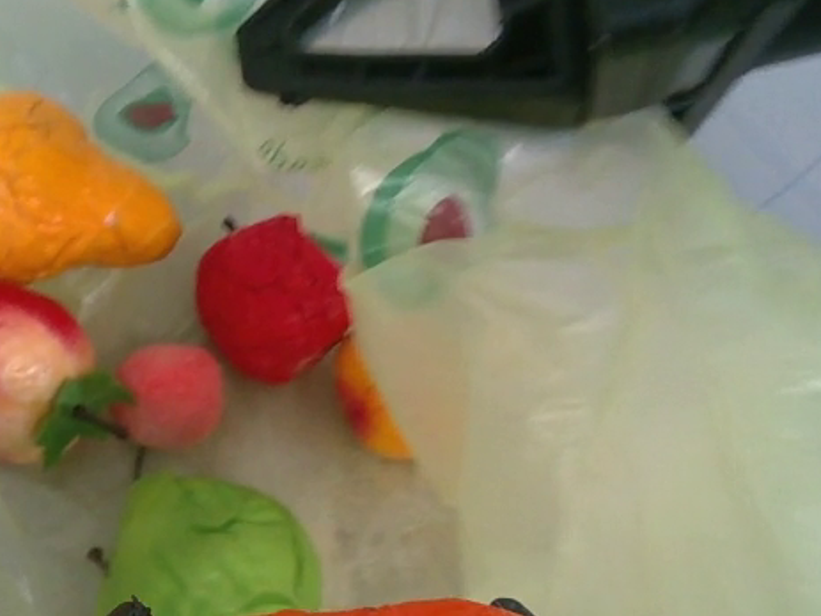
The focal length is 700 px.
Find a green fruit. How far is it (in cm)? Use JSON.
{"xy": [208, 552], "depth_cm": 19.6}
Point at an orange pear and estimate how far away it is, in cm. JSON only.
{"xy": [36, 192], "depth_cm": 22.3}
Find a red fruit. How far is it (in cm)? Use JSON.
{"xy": [268, 299], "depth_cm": 26.3}
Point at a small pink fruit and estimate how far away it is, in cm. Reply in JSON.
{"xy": [169, 396], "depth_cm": 24.6}
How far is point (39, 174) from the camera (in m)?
0.223
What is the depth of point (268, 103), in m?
0.164
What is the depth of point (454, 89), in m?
0.143
